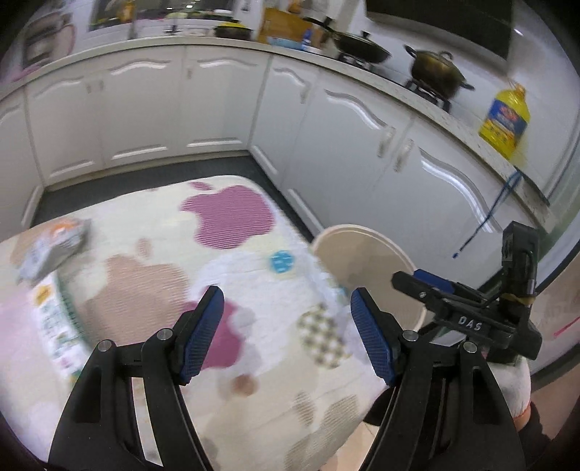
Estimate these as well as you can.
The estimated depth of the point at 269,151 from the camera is 1162 millimeters.
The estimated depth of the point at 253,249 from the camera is 274 millimeters.
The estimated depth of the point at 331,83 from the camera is 680 millimeters.
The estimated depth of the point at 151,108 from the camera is 842 millimeters.
